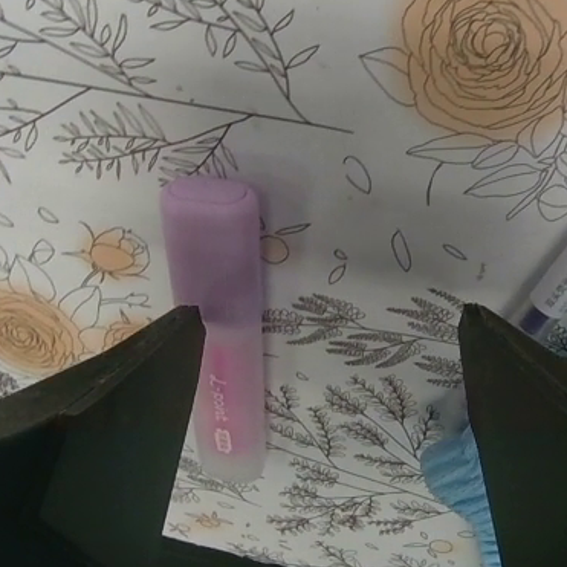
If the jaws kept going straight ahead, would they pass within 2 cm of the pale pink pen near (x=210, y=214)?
no

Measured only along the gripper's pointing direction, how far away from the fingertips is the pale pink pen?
roughly 1.3 cm

